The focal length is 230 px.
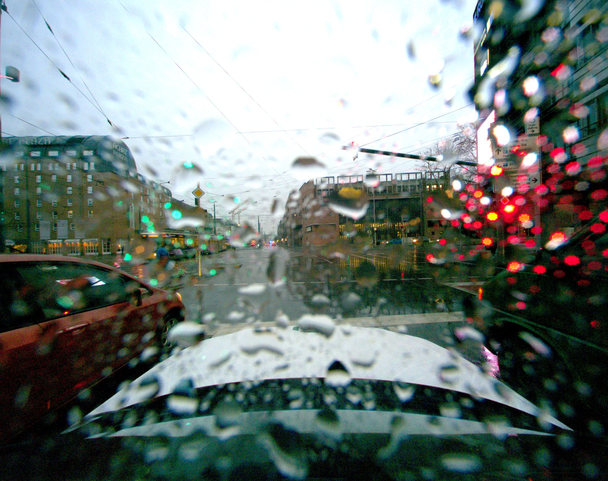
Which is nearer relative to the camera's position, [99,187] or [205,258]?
[205,258]

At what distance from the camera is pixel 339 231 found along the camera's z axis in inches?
2624

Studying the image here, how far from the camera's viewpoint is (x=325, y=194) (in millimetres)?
67761

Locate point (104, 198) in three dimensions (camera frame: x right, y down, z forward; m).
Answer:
(-47.43, -9.29, 52.96)

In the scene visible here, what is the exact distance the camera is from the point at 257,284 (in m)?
8.00

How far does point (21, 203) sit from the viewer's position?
12.7 feet

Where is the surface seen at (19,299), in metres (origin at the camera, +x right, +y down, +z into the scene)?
(-2.23, 0.46, 1.76)

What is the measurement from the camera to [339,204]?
67802mm

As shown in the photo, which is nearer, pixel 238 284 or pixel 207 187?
pixel 238 284

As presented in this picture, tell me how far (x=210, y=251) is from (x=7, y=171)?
7518 mm

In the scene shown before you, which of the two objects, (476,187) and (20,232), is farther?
(476,187)

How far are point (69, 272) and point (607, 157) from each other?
1734cm

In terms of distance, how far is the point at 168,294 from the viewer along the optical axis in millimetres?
3187

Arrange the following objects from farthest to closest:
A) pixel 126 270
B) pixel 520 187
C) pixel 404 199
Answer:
pixel 404 199, pixel 520 187, pixel 126 270

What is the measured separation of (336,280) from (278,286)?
7.58ft

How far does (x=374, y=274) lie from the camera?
138ft

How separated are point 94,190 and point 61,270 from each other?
231 ft

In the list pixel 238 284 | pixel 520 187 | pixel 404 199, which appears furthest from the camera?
pixel 404 199

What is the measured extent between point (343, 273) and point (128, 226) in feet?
223

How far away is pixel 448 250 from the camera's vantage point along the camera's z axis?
45.9ft

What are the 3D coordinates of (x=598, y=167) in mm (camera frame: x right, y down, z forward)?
(13273, -3237, 10390)

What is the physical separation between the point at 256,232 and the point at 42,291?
56723 mm

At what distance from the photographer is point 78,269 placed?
2.19 metres
